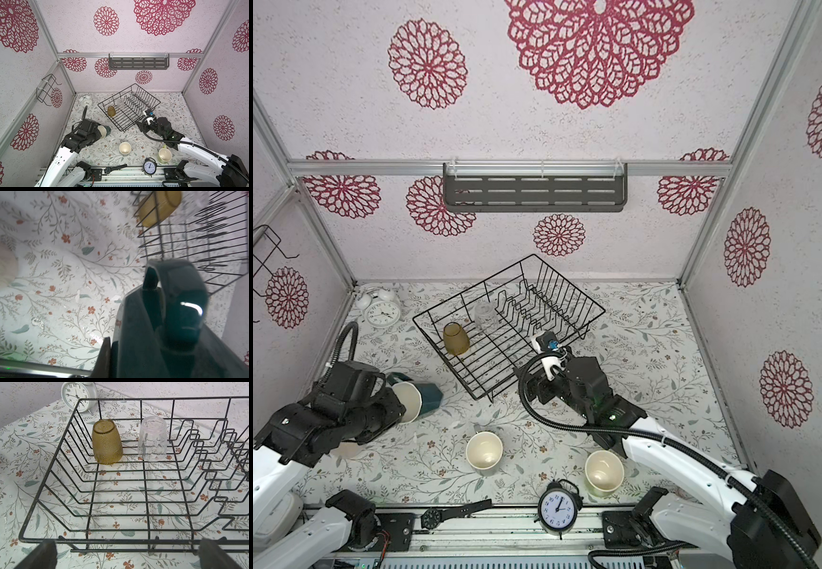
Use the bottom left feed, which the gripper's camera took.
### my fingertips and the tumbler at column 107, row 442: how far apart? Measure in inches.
~11.5 in

